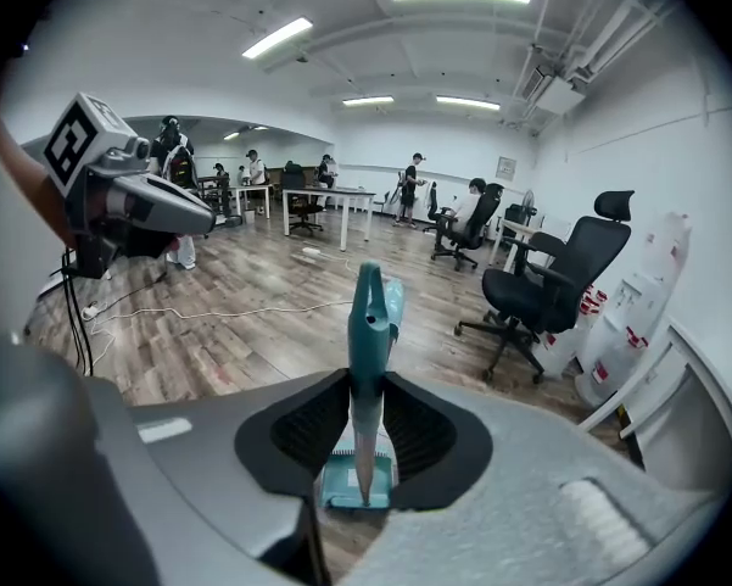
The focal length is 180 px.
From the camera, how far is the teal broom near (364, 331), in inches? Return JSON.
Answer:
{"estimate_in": 3.5}
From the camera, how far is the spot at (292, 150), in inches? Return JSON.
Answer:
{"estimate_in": 209.4}
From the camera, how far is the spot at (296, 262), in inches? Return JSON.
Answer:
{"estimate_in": 76.1}
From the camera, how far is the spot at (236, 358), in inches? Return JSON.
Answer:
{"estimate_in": 33.6}
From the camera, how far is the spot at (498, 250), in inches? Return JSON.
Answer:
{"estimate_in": 138.0}
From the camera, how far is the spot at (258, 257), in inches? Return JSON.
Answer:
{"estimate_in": 76.7}
